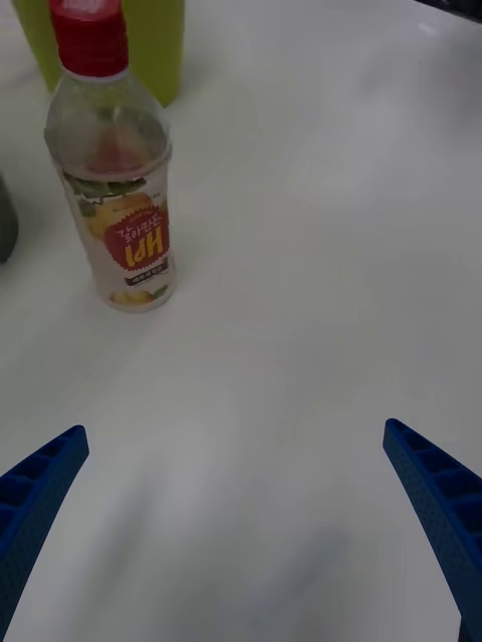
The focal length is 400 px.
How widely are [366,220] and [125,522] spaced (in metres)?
0.343

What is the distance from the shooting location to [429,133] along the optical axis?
475 mm

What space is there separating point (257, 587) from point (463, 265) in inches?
13.20

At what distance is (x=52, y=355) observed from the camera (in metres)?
0.309

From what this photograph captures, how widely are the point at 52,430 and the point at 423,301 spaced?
328mm

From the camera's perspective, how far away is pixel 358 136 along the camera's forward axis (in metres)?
0.461

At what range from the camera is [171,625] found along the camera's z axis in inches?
9.35

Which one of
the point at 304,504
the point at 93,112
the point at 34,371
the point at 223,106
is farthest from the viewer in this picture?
the point at 223,106

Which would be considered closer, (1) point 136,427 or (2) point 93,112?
(2) point 93,112

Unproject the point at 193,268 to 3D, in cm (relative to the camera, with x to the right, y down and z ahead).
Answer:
(-4.2, -5.0, 35.8)

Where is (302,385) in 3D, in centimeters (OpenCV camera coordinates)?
(5.0, 5.0, 31.4)

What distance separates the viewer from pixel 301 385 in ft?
1.031

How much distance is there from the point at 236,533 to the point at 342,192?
33.8 centimetres

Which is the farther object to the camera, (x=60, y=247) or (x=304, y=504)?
(x=60, y=247)

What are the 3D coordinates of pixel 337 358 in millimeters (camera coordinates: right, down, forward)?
(82, 30, 327)

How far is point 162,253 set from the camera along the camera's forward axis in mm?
287

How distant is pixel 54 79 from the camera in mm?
415

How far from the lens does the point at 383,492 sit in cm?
28.2

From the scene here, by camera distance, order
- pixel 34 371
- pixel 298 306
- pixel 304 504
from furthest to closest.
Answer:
1. pixel 298 306
2. pixel 34 371
3. pixel 304 504

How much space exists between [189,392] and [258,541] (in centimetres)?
11.4

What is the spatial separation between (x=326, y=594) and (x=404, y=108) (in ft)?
1.734

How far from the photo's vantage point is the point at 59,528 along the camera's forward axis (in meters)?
0.256

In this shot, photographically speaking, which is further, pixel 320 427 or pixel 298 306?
pixel 298 306
